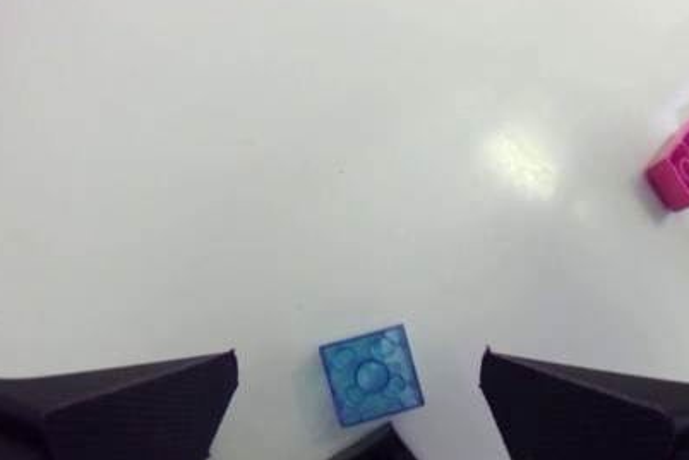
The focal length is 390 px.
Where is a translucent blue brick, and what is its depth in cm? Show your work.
Location: (367, 359)
Endpoints: (329, 387), (412, 365)
Size in the image = sqrt((412 - 329)**2 + (387 - 365)**2) = 86 px
True size ~ 3.1 cm
Depth = focal length * true size / size in the image = 390 * 3.1 / 86 = 14.1 cm
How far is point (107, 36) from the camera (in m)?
0.19
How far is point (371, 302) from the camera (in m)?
0.16
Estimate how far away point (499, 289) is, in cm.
16.2
